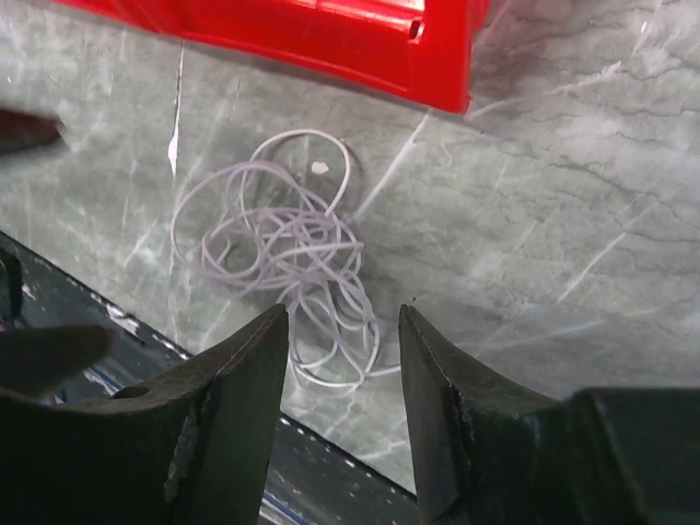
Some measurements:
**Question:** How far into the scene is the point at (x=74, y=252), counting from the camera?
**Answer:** 0.287 m.

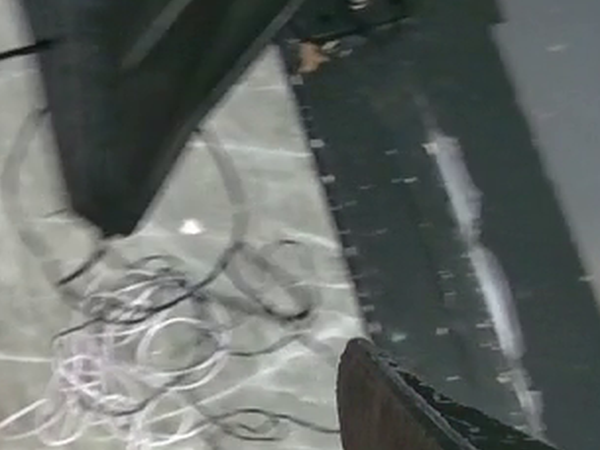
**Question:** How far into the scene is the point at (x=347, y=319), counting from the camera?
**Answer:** 0.408 m.

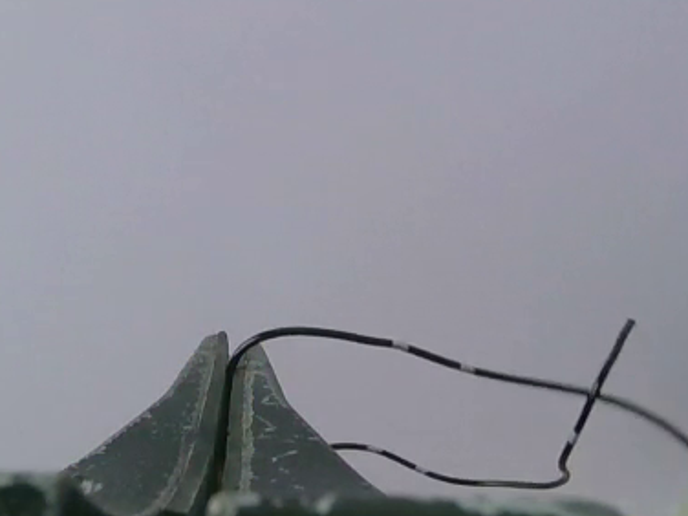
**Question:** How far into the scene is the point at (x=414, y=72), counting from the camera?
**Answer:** 0.597 m.

